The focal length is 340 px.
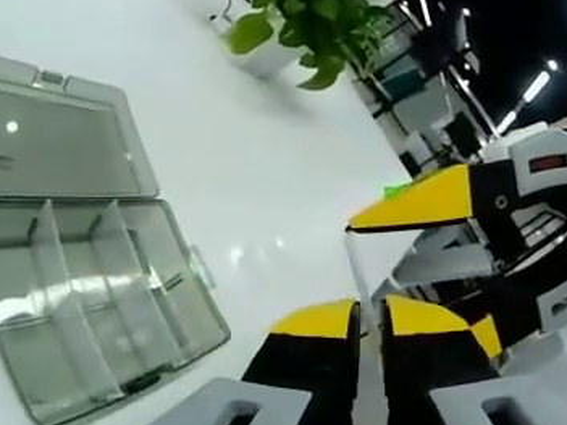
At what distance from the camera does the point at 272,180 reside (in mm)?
510

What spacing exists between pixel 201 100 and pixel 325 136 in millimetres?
456

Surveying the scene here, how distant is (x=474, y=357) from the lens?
0.07 m

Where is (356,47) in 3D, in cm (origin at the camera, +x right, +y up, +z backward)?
(13.0, 31.1, -58.0)

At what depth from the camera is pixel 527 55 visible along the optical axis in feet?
10.98

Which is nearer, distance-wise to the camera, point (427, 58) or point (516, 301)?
point (516, 301)

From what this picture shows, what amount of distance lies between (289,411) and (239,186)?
384mm

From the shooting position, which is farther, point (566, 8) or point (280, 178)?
point (566, 8)

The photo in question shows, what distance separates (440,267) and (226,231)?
3.808 ft

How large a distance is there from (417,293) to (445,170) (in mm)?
3164

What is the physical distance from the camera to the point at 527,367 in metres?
1.71

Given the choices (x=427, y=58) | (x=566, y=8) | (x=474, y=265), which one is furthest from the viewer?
(x=566, y=8)

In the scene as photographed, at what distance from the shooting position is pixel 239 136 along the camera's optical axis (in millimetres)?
496

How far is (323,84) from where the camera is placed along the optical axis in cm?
64.3

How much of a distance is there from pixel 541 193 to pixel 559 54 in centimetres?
438.9

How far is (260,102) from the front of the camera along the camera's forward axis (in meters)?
0.62

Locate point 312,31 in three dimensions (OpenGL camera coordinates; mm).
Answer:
(42, 329, -562)

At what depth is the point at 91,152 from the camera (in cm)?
23.7

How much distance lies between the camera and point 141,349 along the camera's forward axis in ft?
0.71

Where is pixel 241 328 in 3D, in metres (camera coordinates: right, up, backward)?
(-0.043, -0.110, -0.308)

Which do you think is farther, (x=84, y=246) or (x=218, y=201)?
(x=218, y=201)

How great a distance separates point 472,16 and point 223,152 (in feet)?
17.38

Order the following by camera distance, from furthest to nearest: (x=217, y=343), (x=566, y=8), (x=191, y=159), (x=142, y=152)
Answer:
(x=566, y=8), (x=191, y=159), (x=142, y=152), (x=217, y=343)
